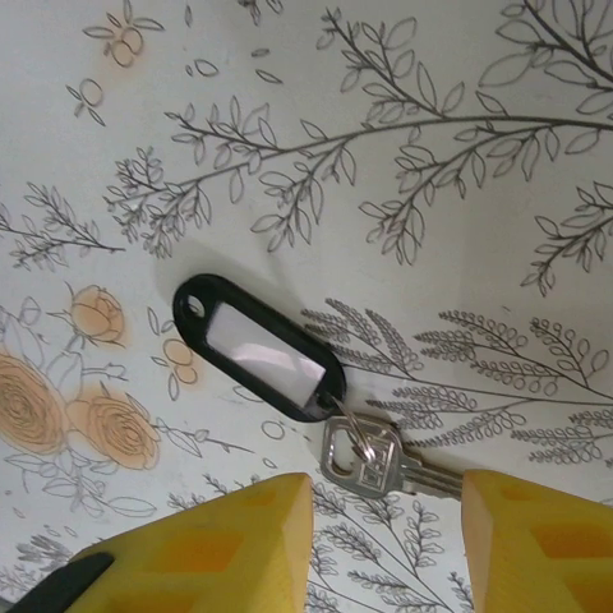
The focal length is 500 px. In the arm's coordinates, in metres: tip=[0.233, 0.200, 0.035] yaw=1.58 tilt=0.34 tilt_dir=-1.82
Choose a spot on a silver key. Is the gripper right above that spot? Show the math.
Silver key: at (396, 471)
Where the gripper would land: (421, 423)
Offset right in the picture: about -0.006 m
Offset up in the picture: about -0.014 m
Picture right, in the arm's axes = (cos(yaw), sin(yaw)) = (cos(1.58), sin(1.58)) = (-0.009, 1.000)
Picture up, in the arm's axes = (-sin(yaw), cos(yaw)) = (-1.000, -0.009)
Move = offset right * picture right + offset up * picture up = -0.006 * (-0.009, 1.000) + (-0.014) * (-1.000, -0.009) = (0.014, -0.006) m
New position = tip + move = (0.233, 0.200) + (0.014, -0.006) = (0.247, 0.194) m
Length of the move = sqrt(0.014^2 + (-0.006)^2) = 0.015 m
Lined up (within 0.02 m)? 0.015 < 0.02, so yes
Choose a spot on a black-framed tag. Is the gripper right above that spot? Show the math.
Black-framed tag: at (222, 322)
Where the gripper would land: (421, 423)
Offset right in the picture: about -0.049 m
Offset up in the picture: about 0.020 m
Picture right, in the arm's axes = (cos(yaw), sin(yaw)) = (cos(1.58), sin(1.58)) = (-0.009, 1.000)
Picture up, in the arm's axes = (-sin(yaw), cos(yaw)) = (-1.000, -0.009)
Move = offset right * picture right + offset up * picture up = -0.049 * (-0.009, 1.000) + 0.020 * (-1.000, -0.009) = (-0.020, -0.049) m
New position = tip + move = (0.233, 0.200) + (-0.020, -0.049) = (0.213, 0.151) m
Length of the move = sqrt((-0.020)^2 + (-0.049)^2) = 0.053 m
Lined up (within 0.02 m)? 0.053 >= 0.02, so no
